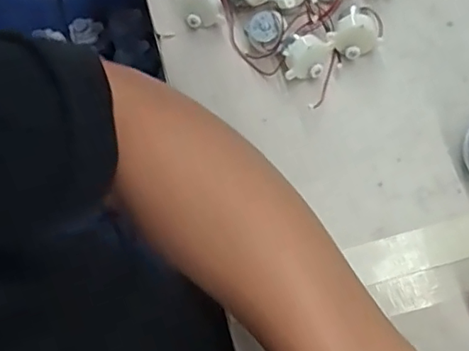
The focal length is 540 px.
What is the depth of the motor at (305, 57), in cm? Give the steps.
Opposite edges: (282, 57), (333, 57)
True size: about 3.8 cm
Size in pixels = 333 - 282 = 51 px
Distance from the camera = focal length * true size / size in pixels = 540 * 3.8 / 51 = 40.2 cm
